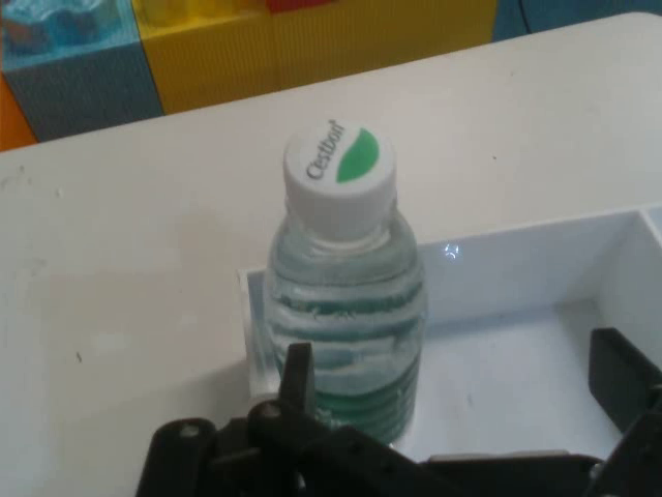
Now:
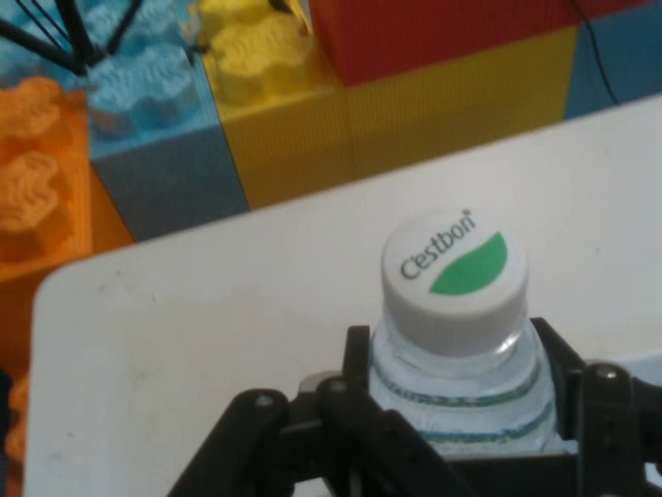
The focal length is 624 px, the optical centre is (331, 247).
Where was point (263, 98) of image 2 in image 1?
[186, 19]
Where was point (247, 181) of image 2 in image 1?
[169, 107]
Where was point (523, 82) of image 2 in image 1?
[448, 23]
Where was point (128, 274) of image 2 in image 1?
[31, 171]
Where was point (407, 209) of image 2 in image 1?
[319, 120]
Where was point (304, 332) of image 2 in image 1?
[210, 229]
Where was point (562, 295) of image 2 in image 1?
[456, 201]
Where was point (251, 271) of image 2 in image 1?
[160, 172]
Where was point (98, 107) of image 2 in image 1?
[11, 17]
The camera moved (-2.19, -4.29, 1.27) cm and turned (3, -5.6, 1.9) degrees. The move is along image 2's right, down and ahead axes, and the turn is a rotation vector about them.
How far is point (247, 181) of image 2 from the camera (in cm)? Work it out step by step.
In image 1: (169, 107)
Lens distortion: small
With the camera's turn undone = (169, 107) rotated by (-3, 5.6, -1.9) degrees = (230, 148)
Shift in y = 148 - 181 = -33 px
Pixels from centre = 148 - 247 = -99 px
Depth = (focal length × move down - pixels from centre × move ahead) / shift = (624 × (-4.29) - (-99) × 1.27) / (-33) = (-2676.96 - (-125.73)) / (-33) = -2551.23 / (-33) = 77.3 cm
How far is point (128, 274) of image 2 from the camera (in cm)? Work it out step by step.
In image 1: (31, 171)
Lens distortion: small
With the camera's turn undone = (31, 171) rotated by (-3, 5.6, -1.9) degrees = (102, 215)
Shift in y = 215 - 274 = -59 px
Pixels from centre = 215 - 247 = -32 px
Depth = (focal length × move down - pixels from centre × move ahead) / shift = (624 × (-4.29) - (-32) × 1.27) / (-59) = (-2676.96 - (-40.64)) / (-59) = -2636.32 / (-59) = 44.7 cm
